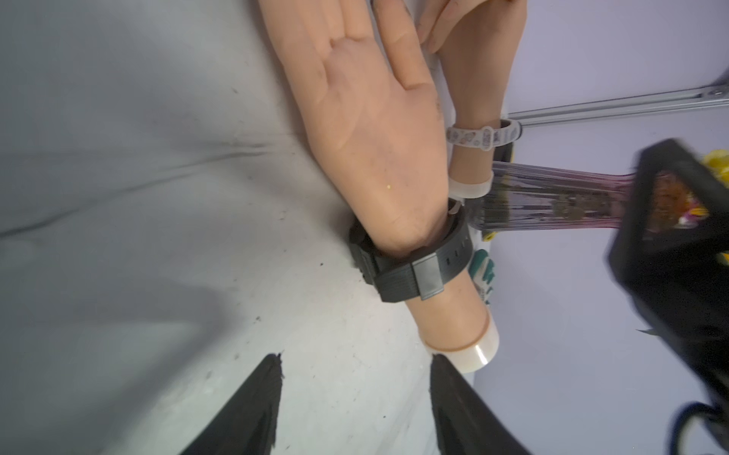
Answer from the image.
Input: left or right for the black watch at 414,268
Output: right
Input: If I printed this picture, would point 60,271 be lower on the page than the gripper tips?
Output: no
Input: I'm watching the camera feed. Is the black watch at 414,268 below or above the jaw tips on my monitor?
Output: above
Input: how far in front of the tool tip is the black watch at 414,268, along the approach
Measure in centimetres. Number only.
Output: 4.2
